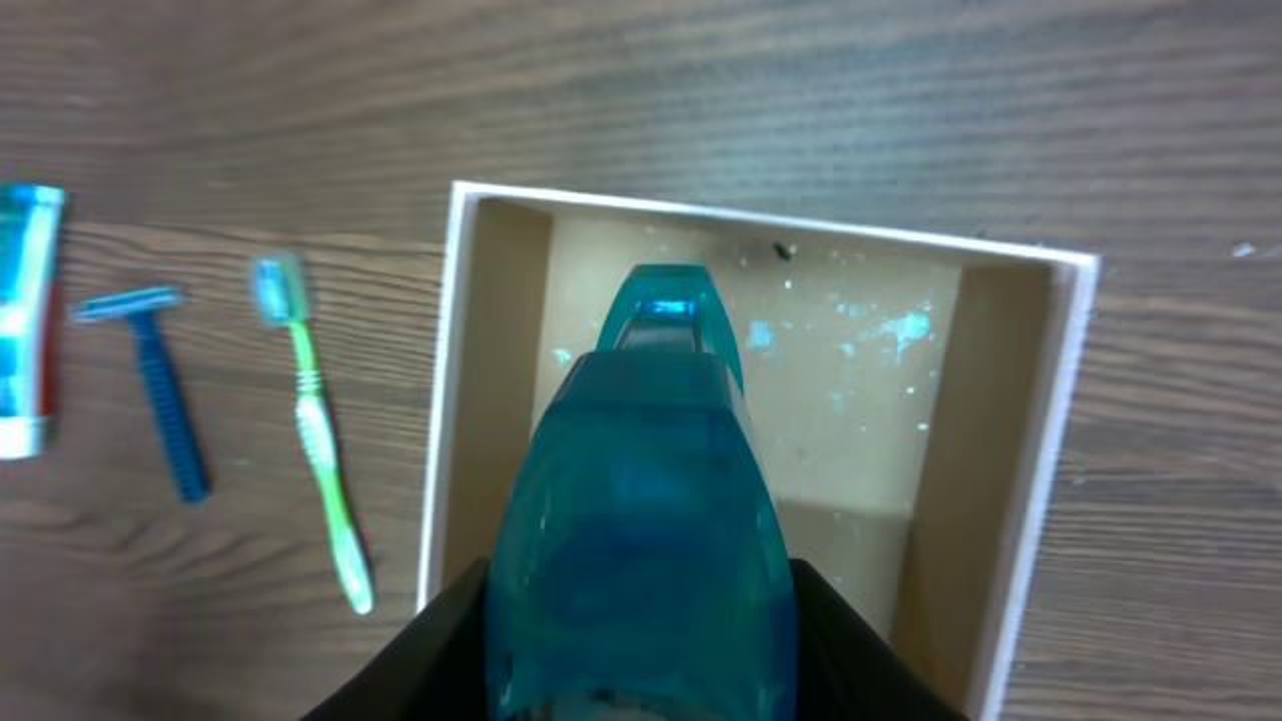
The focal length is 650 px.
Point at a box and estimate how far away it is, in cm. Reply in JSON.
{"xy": [910, 331], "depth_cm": 28.2}
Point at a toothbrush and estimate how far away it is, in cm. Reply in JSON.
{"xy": [277, 269], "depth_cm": 30.9}
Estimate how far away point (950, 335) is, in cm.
27.8
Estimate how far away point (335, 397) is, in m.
0.33
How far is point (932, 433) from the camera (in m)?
0.28
